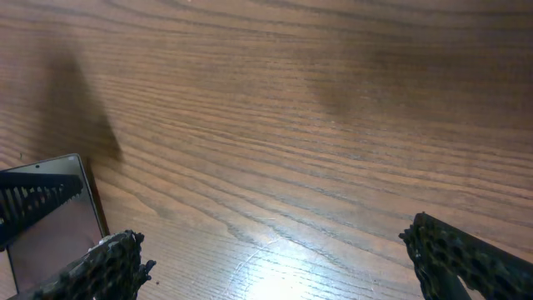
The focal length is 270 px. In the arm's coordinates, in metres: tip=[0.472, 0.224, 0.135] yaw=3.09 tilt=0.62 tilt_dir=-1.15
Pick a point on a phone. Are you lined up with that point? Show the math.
Phone: at (69, 232)
Spot straight below the gripper: (316, 209)
Gap right in the image ≈ -0.249 m
Gap up in the image ≈ -0.032 m
Image right, in the arm's axes = (cos(yaw), sin(yaw)) = (cos(3.09), sin(3.09)) = (-0.999, 0.052)
Image up, in the arm's axes = (-sin(yaw), cos(yaw)) = (-0.052, -0.999)
Move = gap right * image right + gap up * image up = -0.249 * (-0.999, 0.052) + (-0.032) * (-0.052, -0.999) = (0.250, 0.019) m
Goal = tip + move = (0.472, 0.224) + (0.250, 0.019) = (0.722, 0.243) m
Length of the move = sqrt(0.250^2 + 0.019^2) = 0.251 m
Lined up (within 0.02 m)? 0.251 >= 0.02, so no
